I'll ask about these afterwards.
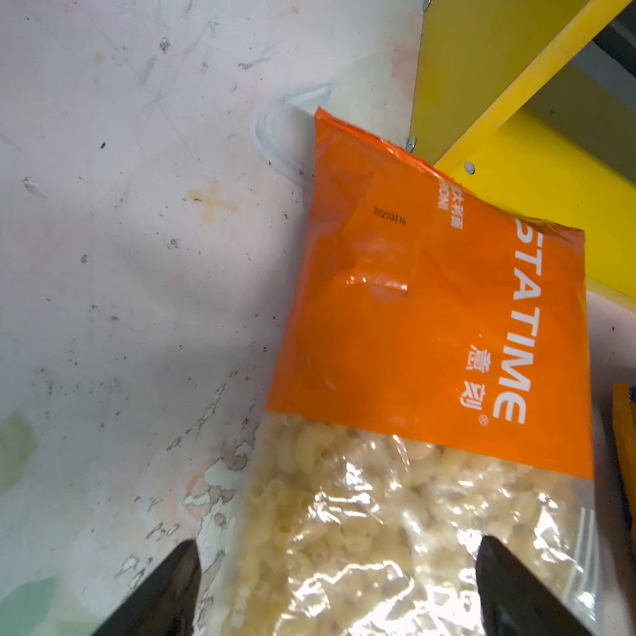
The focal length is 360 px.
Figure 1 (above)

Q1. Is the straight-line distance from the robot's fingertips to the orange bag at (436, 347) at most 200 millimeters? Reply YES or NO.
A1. YES.

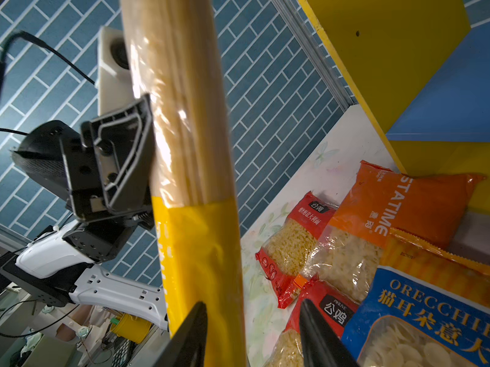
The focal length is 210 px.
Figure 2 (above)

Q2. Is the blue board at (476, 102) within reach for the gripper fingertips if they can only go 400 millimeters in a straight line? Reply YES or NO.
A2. YES.

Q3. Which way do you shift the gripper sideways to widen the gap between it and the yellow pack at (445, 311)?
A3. left

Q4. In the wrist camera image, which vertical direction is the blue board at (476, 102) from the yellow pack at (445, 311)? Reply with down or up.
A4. up

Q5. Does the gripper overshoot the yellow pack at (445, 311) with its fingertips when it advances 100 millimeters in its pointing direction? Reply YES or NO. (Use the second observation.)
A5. YES.

